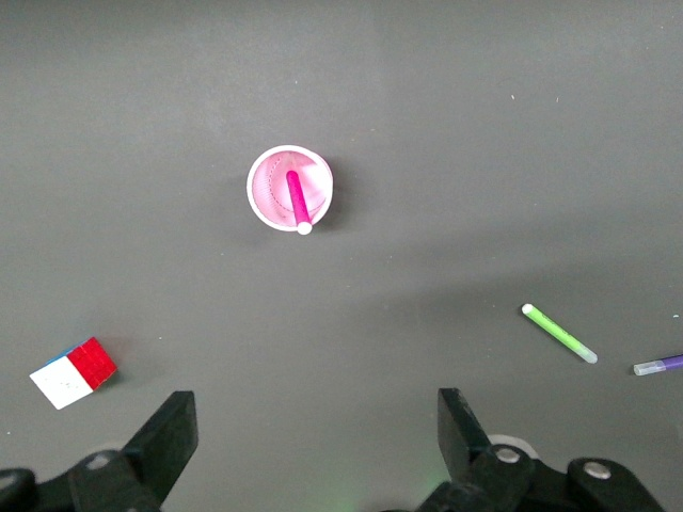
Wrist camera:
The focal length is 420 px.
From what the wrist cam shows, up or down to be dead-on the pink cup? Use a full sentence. To face the pink cup head-on, the arm should shift in its camera frame up.
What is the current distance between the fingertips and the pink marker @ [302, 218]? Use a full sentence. From the end effector fingertips to the pink marker @ [302, 218] it is 29.1 cm.
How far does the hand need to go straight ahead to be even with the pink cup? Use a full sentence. Measured along the approach axis, the fingertips are short of the pink cup by 36.0 cm.
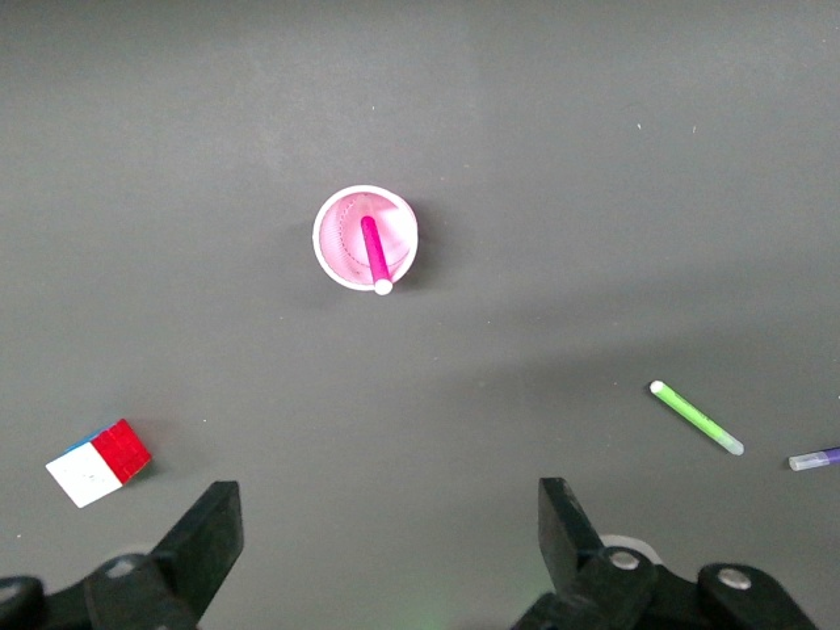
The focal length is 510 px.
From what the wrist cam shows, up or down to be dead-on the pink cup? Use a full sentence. To face the pink cup head-on, the arm should shift in its camera frame up.
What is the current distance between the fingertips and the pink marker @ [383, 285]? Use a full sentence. From the end effector fingertips to the pink marker @ [383, 285] it is 28.2 cm.
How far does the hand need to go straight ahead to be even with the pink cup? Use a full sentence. Measured along the approach axis, the fingertips are short of the pink cup by 35.2 cm.
